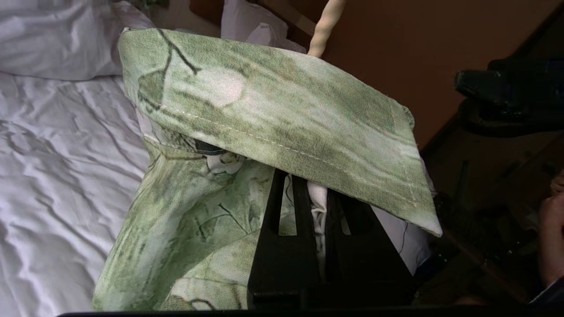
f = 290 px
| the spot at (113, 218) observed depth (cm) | 51.8 |
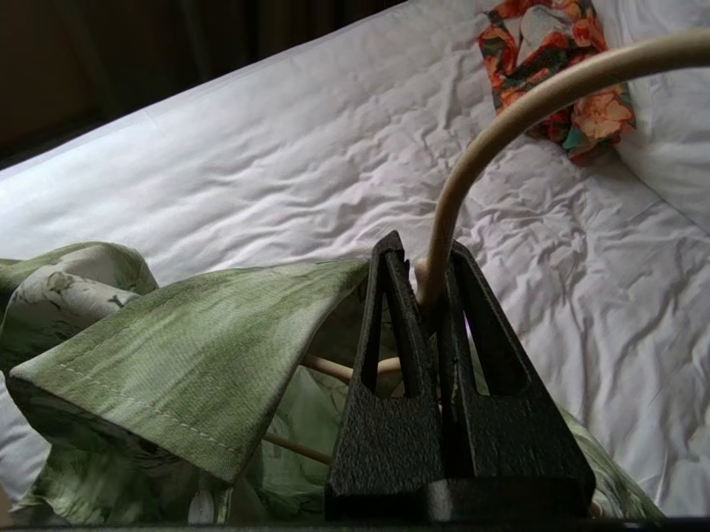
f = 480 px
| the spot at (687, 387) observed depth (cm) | 65.7 |
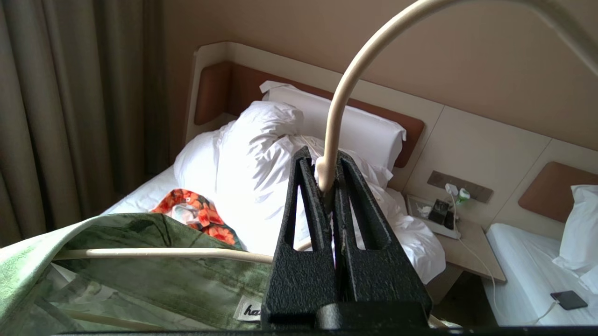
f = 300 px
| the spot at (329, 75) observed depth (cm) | 150.7 |
